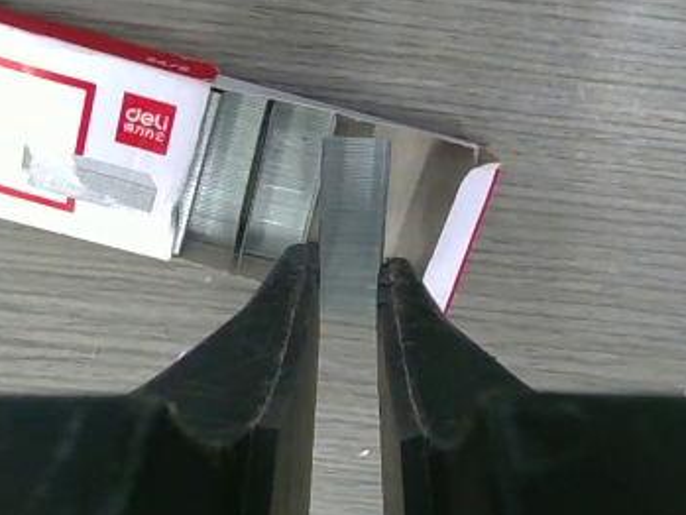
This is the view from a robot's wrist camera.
What is the depth value of the spot at pixel <278, 460>? Use mm.
The distance from the camera to the spot at pixel <278, 460> comes out to 73 mm.
Compute the depth of the spot at pixel <166, 152> in camera coordinates. Use mm.
The image puts the spot at pixel <166, 152> at a depth of 147 mm.
In the actual world, the spot at pixel <396, 57> is how far from the spot at pixel <608, 52>? Use mm.
Measured point to point, the spot at pixel <396, 57> and the spot at pixel <608, 52> are 41 mm apart.
The spot at pixel <289, 439> — depth? Use mm.
From where the picture was taken, the spot at pixel <289, 439> is about 87 mm away.
Estimate the distance from the camera to the spot at pixel <122, 173>. Use mm.
The estimated depth of the spot at pixel <122, 173> from the camera is 149 mm.
